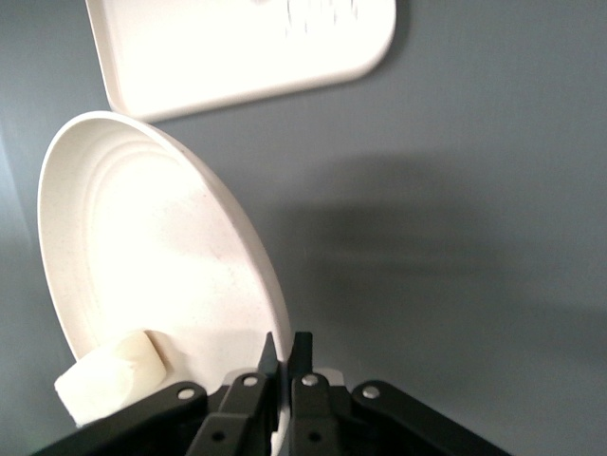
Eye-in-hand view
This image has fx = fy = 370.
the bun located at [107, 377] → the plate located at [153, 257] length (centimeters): 7
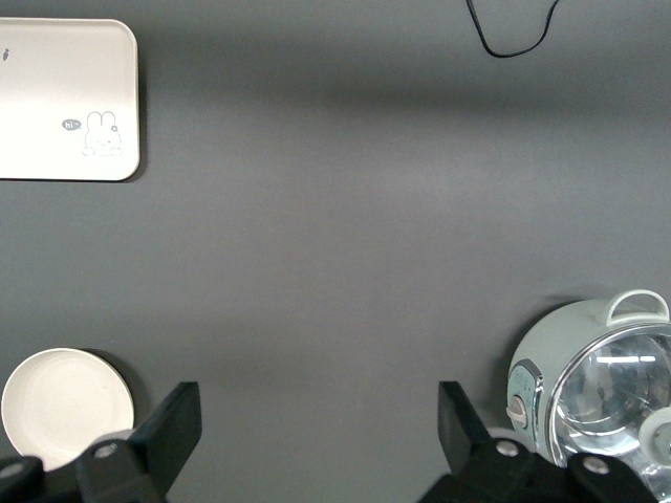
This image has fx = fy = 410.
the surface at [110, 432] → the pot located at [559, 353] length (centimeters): 65
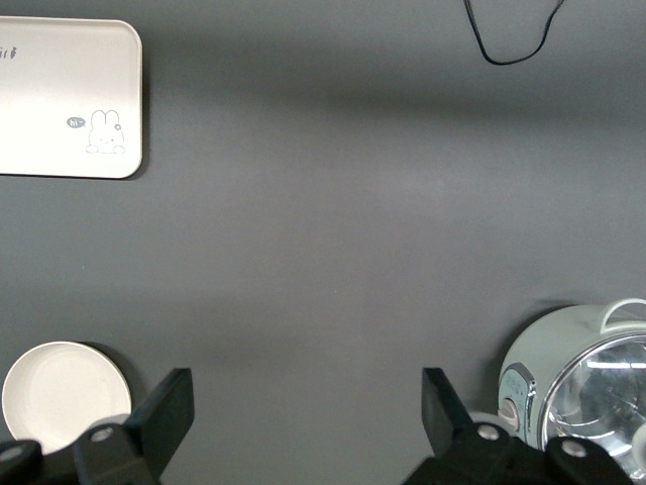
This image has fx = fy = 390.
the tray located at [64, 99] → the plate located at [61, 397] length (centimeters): 46
